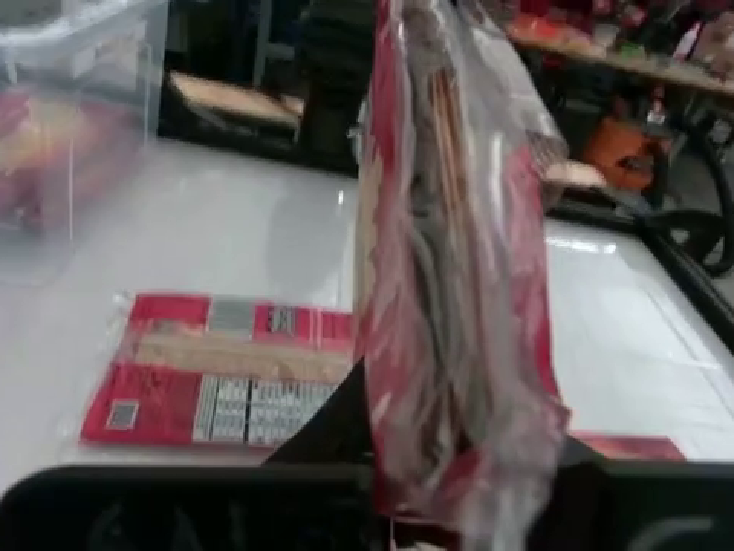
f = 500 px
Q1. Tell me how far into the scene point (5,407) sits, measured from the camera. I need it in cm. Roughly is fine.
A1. 22cm

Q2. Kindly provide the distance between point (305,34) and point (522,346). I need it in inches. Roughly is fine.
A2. 17in

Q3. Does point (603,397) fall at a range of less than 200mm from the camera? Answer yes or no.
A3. no

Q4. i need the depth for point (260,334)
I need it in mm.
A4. 283mm

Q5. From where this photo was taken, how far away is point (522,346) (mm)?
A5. 65mm

